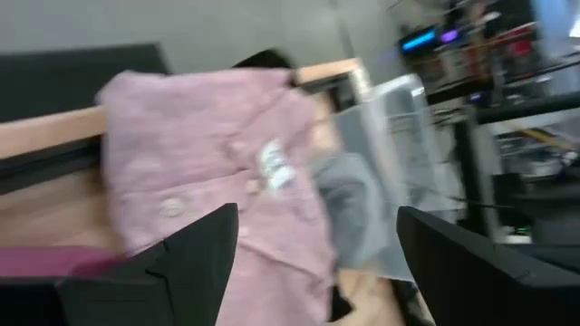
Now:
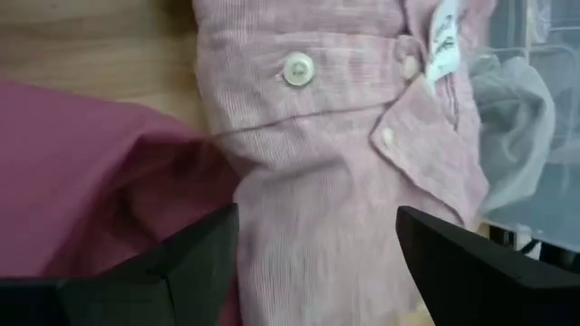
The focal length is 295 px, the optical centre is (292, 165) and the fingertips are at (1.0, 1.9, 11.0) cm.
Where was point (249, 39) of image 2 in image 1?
[141, 196]
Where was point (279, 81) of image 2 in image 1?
[162, 215]
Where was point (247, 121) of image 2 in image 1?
[143, 242]
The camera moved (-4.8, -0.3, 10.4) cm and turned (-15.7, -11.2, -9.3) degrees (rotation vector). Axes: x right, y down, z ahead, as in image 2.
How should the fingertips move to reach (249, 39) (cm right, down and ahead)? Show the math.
In image 1: (141, 196)
Lens distortion: small
Corrected for the turn = (141, 196) rotated by (15.7, 11.2, 9.3) degrees = (210, 96)
Disparity in y = 96 − 39 = 57 px
Pixels from centre = 96 − 165 = -69 px
Depth = (focal length × move down − pixels from centre × move ahead) ÷ disparity = (295 × (-0.3) − (-69) × 10.4) ÷ 57 = (-88.5 − (-717.6)) ÷ 57 = 629.1 ÷ 57 = 11.0 cm
Right of the camera = (x − centre x) × depth ÷ focal length = (249 − 292) × 11.0 ÷ 295 = -1.6 cm
Down from the camera = (y − centre y) × depth ÷ focal length = (39 − 165) × 11.0 ÷ 295 = -4.7 cm
Offset = (right, down, depth) − fingertips = (-1.6, -4.7, 11.0) − (1.0, 1.9, 11.0) = (-2.6, -6.6, 0.0) cm
Is that point where the fingertips would close? no
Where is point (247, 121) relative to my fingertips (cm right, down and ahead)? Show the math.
In image 1: (143, 242)
Lens distortion: small, but there's too little parallax to triangulate reliably
Estimated depth ≈ 11.0 cm
Right of the camera = (x − centre x) × depth ÷ focal length = (247 − 292) × 11.0 ÷ 295 = -1.7 cm
Down from the camera = (y − centre y) × depth ÷ focal length = (121 − 165) × 11.0 ÷ 295 = -1.6 cm
Offset = (right, down, depth) − fingertips = (-1.7, -1.6, 11.0) − (1.0, 1.9, 11.0) = (-2.7, -3.5, 0.0) cm
Is that point where the fingertips would close? no
